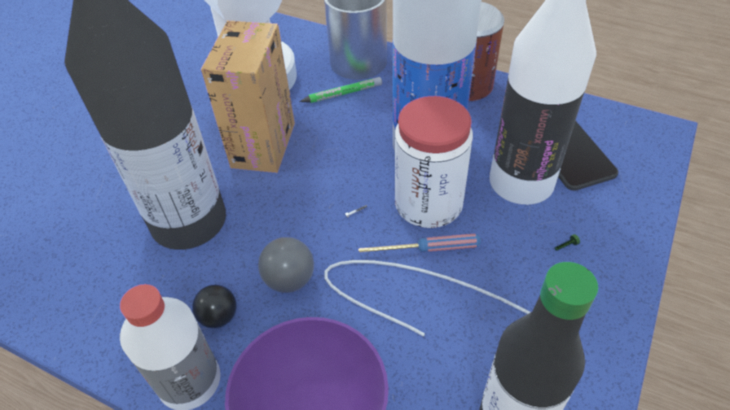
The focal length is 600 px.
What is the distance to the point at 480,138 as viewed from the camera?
30.00 inches

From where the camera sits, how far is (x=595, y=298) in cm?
60.9

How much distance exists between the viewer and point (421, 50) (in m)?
0.604

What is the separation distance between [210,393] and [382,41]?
505 millimetres

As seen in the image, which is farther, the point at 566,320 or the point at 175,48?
the point at 175,48

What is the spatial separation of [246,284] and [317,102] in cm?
29.4

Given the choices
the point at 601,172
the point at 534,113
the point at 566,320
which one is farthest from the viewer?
the point at 601,172

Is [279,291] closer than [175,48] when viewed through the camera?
Yes

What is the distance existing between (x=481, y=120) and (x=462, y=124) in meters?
0.206

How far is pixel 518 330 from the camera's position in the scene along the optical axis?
40.8 cm

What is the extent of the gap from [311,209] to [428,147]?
0.182 m

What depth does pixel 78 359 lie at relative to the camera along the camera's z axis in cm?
58.6

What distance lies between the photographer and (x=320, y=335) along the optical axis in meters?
0.562

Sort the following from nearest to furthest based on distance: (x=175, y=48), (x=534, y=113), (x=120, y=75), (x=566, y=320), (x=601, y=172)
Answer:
(x=566, y=320) → (x=120, y=75) → (x=534, y=113) → (x=601, y=172) → (x=175, y=48)

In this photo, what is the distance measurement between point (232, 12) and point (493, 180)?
0.363 metres

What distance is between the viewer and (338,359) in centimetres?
56.2

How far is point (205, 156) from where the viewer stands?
0.617 meters

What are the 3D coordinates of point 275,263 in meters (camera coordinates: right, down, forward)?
(-0.087, 0.057, 0.587)

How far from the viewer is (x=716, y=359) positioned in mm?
1432

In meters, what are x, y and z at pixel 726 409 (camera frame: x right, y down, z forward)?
(0.813, 0.461, 1.355)

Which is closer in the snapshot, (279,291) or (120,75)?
(120,75)

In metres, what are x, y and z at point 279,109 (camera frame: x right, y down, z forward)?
(-0.102, -0.113, 0.713)

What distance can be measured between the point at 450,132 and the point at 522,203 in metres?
0.163
